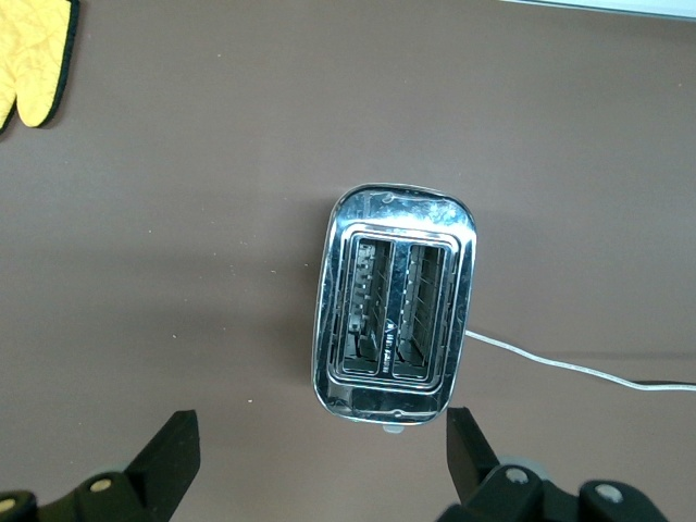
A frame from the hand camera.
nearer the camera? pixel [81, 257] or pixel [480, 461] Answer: pixel [480, 461]
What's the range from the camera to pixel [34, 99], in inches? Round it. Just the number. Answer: 22
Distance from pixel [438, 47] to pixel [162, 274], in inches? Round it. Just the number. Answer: 20
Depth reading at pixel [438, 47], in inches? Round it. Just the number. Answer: 23
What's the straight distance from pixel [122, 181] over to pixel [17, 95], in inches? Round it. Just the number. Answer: 7
